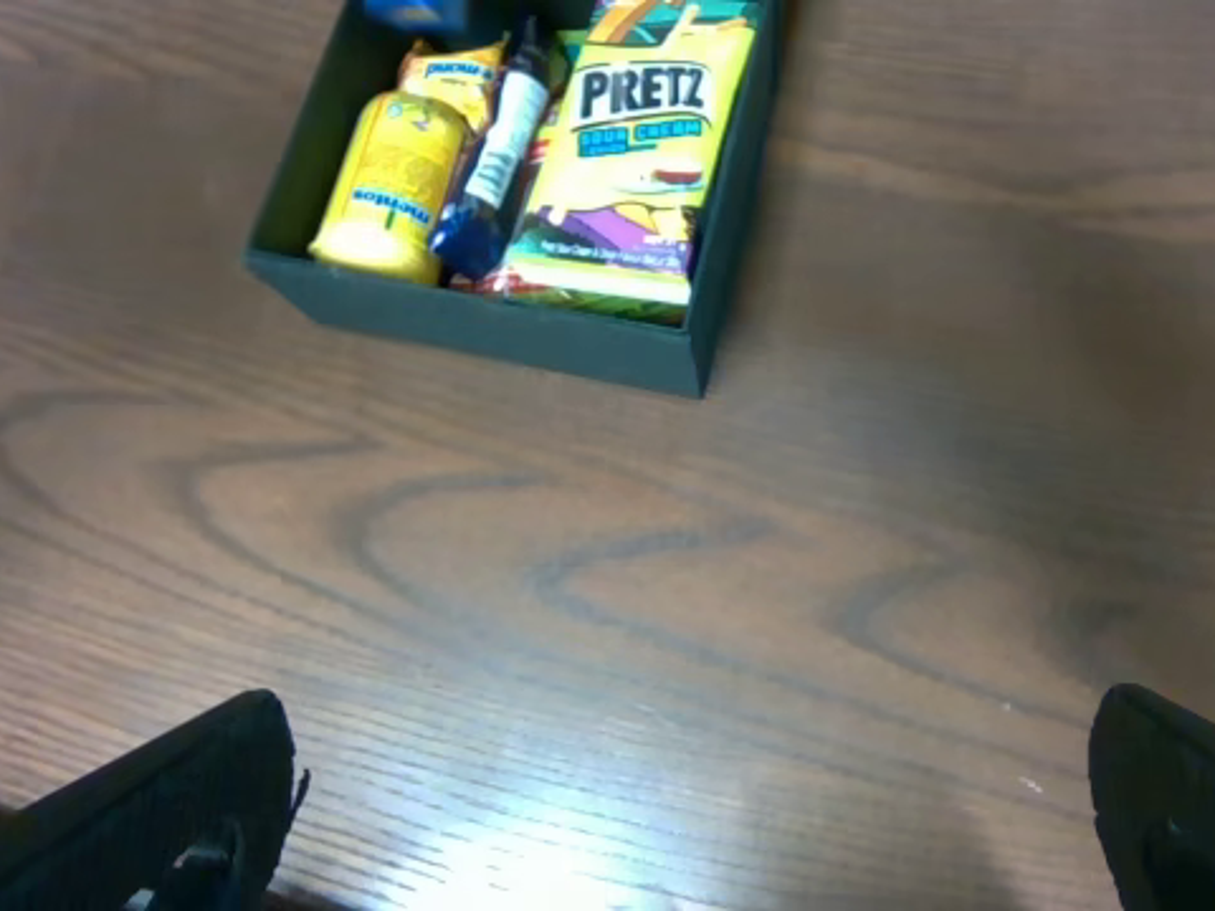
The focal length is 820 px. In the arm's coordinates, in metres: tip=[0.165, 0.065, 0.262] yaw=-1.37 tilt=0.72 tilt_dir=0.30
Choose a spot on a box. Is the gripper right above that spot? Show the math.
Box: at (598, 345)
Going straight down, the gripper lands at: (730, 711)
Error right in the image ≈ -0.055 m
Error up in the image ≈ 0.151 m
Image right, in the arm's axes = (cos(yaw), sin(yaw)) = (cos(-1.37), sin(-1.37)) = (0.199, -0.980)
Image up, in the arm's axes = (-sin(yaw), cos(yaw)) = (0.980, 0.199)
Move = error right × image right + error up × image up = -0.055 × (0.199, -0.980) + 0.151 × (0.980, 0.199) = (0.137, 0.084) m
Target = tip + move = (0.165, 0.065) + (0.137, 0.084) = (0.302, 0.149) m
Length of the move = √(0.137² + 0.084²) = 0.161 m
Lined up (within 0.02 m)? 0.161 ≥ 0.02, so no
